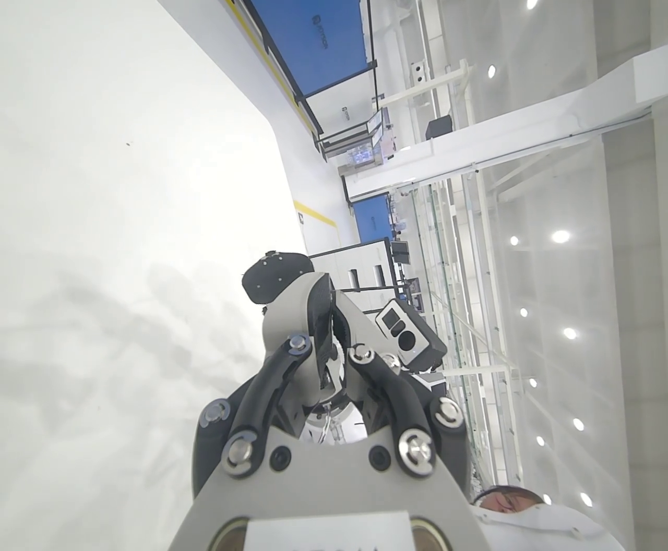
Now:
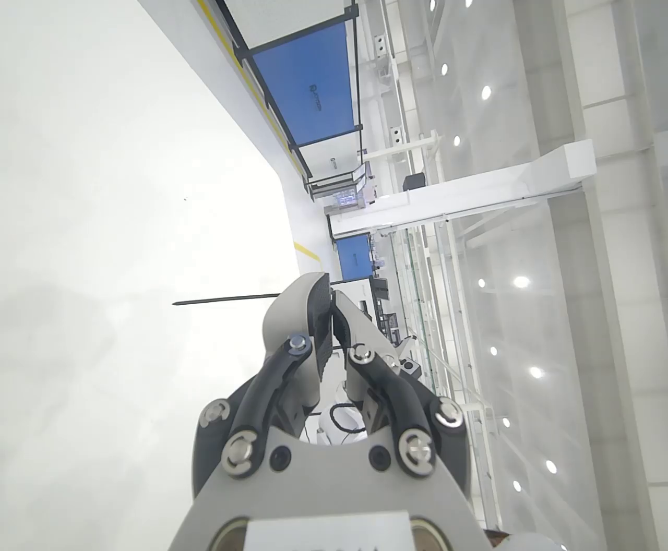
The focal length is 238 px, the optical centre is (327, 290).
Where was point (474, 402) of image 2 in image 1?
[499, 363]
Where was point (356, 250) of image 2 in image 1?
[374, 213]
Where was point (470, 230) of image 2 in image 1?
[504, 180]
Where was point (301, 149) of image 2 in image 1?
[309, 100]
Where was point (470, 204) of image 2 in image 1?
[505, 148]
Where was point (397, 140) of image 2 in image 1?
[420, 78]
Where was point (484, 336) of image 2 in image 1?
[514, 298]
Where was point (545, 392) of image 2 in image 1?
[579, 353]
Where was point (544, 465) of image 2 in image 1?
[570, 423]
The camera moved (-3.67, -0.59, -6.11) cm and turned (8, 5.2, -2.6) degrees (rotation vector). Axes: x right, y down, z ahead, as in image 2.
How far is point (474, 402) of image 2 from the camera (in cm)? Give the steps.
Same point in image 1: (499, 363)
Lens distortion: small
Without the rotation = (499, 363) rotated by (-8, -5.2, 2.6) degrees = (472, 403)
Disparity in x = 472 - 474 = -2 px, too small to triangulate
Estimated depth ≈ 413.1 cm
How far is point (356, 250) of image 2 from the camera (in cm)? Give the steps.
Same point in image 1: (374, 213)
Lens distortion: small
Without the rotation = (374, 213) rotated by (-8, -5.2, 2.6) degrees = (353, 251)
Disparity in x = 353 - 356 = -3 px, too small to triangulate
Estimated depth ≈ 447.0 cm
